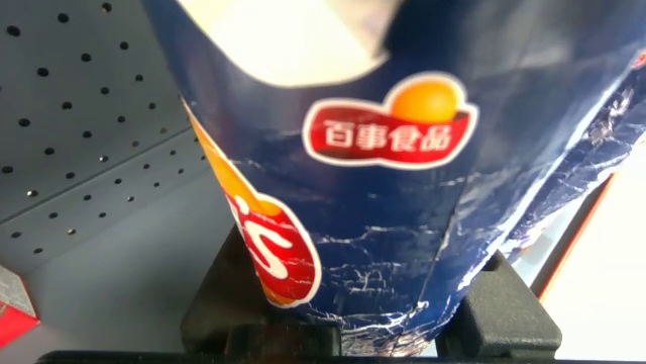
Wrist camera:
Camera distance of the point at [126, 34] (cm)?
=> 21.4 cm
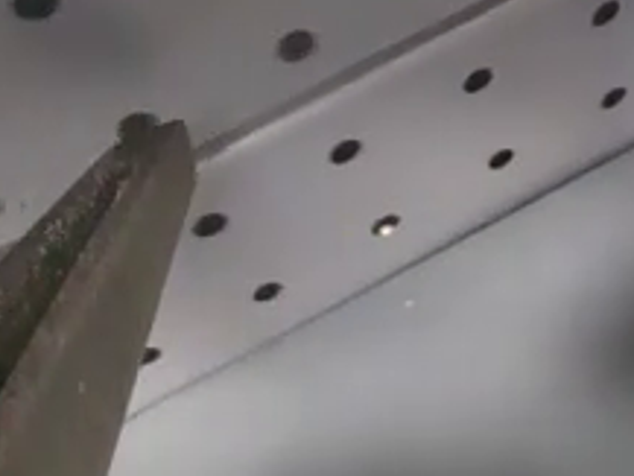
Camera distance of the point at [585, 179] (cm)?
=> 18.4 cm
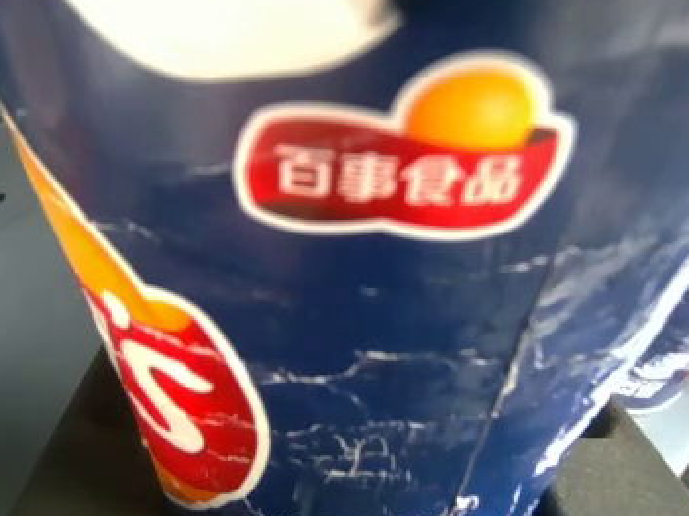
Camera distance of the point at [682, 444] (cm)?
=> 28.2 cm
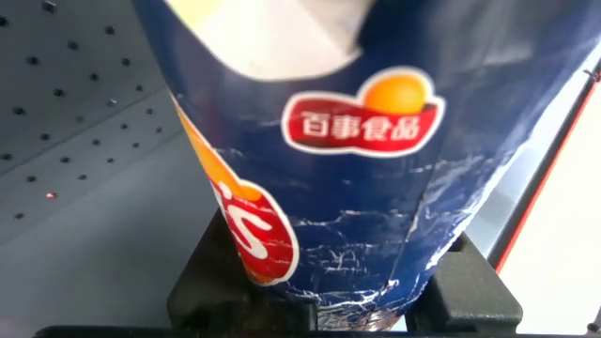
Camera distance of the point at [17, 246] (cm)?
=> 23.1 cm
